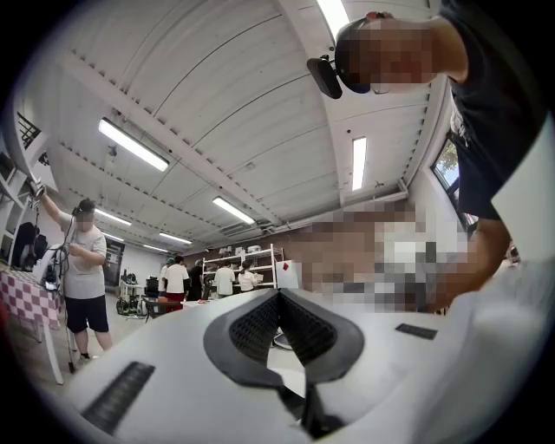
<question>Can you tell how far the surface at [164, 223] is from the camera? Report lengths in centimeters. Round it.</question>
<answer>371</answer>
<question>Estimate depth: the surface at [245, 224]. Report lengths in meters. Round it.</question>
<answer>4.02</answer>
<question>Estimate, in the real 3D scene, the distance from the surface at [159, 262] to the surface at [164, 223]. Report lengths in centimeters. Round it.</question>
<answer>287</answer>
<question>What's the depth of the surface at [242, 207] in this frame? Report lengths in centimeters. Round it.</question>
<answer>345</answer>
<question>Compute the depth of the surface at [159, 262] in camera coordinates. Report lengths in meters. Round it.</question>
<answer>4.88</answer>
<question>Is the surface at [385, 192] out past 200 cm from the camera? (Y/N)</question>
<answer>Y.</answer>
